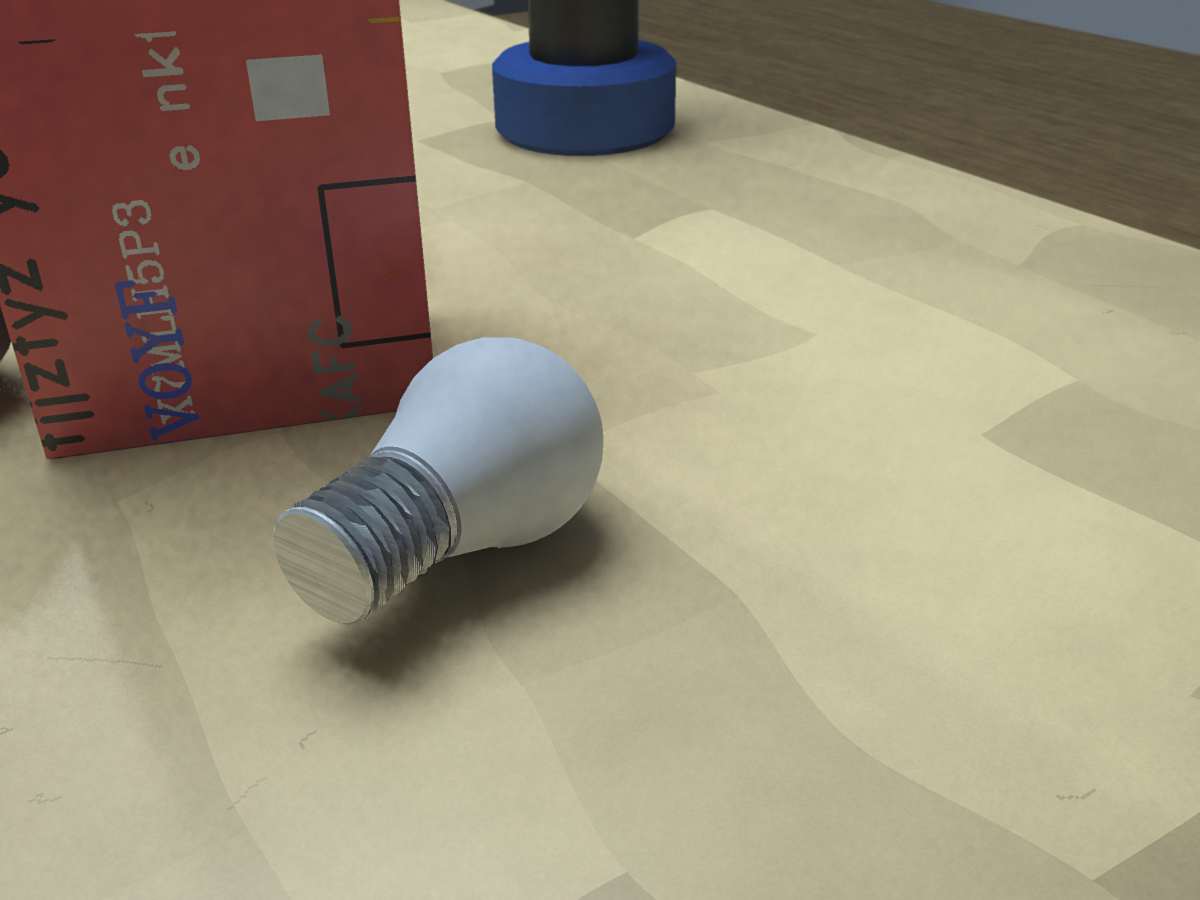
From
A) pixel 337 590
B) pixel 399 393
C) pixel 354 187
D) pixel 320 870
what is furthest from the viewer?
pixel 399 393

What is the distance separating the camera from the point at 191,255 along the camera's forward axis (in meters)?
0.282

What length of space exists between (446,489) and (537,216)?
23.9 centimetres

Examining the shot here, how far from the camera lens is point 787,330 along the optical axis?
0.359 metres

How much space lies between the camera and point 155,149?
0.268 m

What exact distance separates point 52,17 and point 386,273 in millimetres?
92

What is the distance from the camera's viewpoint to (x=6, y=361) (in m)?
0.347

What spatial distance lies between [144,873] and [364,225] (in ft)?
0.525

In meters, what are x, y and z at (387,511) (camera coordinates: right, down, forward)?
(-0.040, 0.012, 0.221)

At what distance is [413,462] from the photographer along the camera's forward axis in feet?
0.752

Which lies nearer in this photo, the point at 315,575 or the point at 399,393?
the point at 315,575

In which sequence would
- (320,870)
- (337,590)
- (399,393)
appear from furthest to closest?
(399,393) > (337,590) > (320,870)

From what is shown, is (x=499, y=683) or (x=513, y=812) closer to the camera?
(x=513, y=812)

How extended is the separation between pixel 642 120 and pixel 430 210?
0.112 metres

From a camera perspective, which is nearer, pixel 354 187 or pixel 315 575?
pixel 315 575

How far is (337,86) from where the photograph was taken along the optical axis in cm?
27.1

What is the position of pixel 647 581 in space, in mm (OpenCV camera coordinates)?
(10, 28, 253)

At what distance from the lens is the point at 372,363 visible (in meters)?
0.308

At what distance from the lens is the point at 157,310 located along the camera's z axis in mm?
286

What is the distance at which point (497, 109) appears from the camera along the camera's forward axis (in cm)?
52.5

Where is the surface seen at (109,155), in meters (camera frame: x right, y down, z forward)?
(-0.111, -0.067, 0.266)

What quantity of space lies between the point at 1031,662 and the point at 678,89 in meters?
0.444
